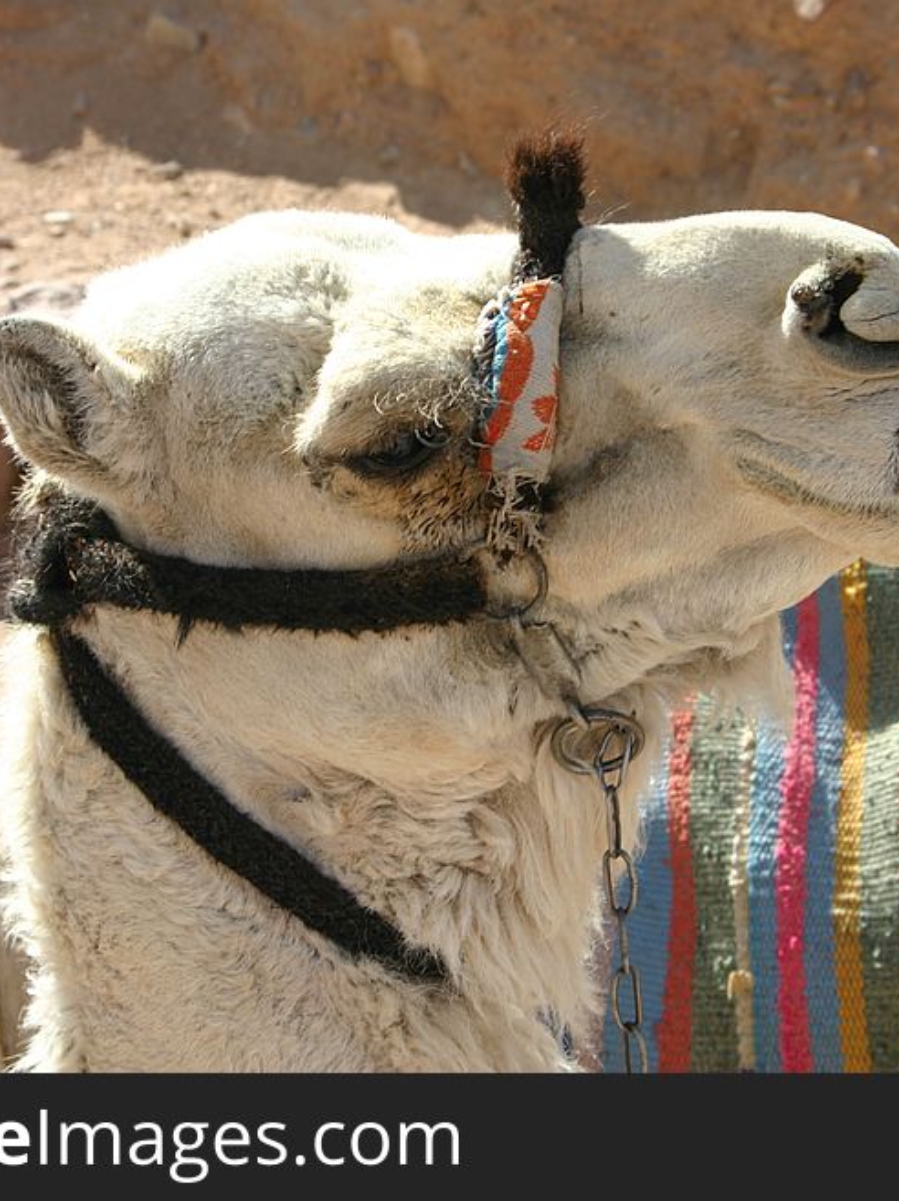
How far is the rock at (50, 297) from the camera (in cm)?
696.9
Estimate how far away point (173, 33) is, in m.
9.109
